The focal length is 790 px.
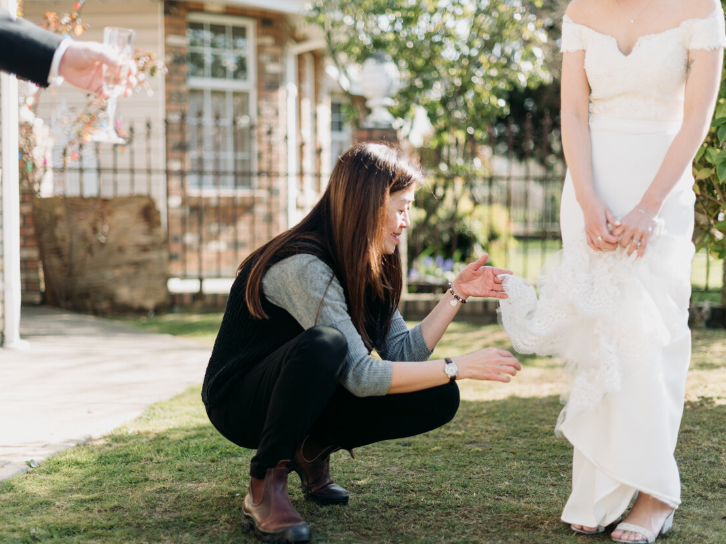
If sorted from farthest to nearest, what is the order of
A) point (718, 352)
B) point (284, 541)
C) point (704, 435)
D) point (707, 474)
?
point (718, 352) > point (704, 435) > point (707, 474) > point (284, 541)

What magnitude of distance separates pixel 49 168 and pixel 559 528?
6102 mm

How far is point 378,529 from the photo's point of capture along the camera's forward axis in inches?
94.9

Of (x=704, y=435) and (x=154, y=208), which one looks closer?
(x=704, y=435)

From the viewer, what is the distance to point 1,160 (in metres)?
5.34

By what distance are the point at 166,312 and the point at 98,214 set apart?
111 centimetres

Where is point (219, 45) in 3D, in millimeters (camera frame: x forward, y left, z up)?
(10269, 1865, 2939)

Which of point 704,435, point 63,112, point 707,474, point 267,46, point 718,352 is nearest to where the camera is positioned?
point 707,474

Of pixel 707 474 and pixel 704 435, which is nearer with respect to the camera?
pixel 707 474

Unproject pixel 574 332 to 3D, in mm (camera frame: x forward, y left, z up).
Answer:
(2319, -616, -178)

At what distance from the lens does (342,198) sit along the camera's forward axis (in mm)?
2418

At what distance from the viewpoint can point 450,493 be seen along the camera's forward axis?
9.05ft

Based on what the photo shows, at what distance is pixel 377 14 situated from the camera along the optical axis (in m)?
8.66

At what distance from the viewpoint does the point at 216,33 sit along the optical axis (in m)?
10.2

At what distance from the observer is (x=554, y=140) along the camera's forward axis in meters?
17.2

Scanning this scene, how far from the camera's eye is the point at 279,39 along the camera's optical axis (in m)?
10.5

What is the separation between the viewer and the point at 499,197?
16738mm

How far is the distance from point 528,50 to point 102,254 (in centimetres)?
498

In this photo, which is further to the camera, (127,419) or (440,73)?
(440,73)

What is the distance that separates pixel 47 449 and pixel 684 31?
2.75 meters

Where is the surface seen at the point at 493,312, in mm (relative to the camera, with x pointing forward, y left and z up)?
(7301, -1203, -369)

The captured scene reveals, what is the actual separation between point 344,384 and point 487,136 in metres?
7.80

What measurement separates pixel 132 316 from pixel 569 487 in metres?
5.41
